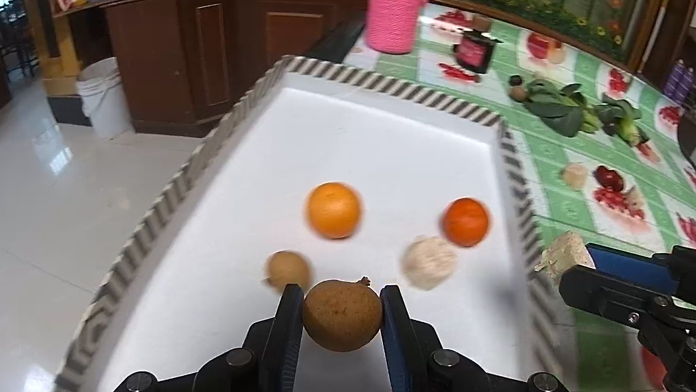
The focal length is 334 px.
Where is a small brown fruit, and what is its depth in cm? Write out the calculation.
Location: (287, 270)
Edges: (264, 273), (312, 270)
Apparent size = sqrt((312 - 264)^2 + (273 - 270)^2) = 48 px
Real size: about 2.4 cm
Depth = focal length * real size / apparent size = 334 * 2.4 / 48 = 16.7 cm
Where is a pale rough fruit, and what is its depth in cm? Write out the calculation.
Location: (430, 262)
Edges: (412, 242), (444, 282)
Apparent size = sqrt((444 - 412)^2 + (282 - 242)^2) = 51 px
Real size: about 2.9 cm
Depth = focal length * real size / apparent size = 334 * 2.9 / 51 = 19.0 cm
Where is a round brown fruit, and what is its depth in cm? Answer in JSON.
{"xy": [342, 315], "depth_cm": 10.2}
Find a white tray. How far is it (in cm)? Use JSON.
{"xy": [398, 144], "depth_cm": 28.2}
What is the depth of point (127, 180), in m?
1.253
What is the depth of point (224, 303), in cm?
16.6
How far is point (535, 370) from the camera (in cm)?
14.4
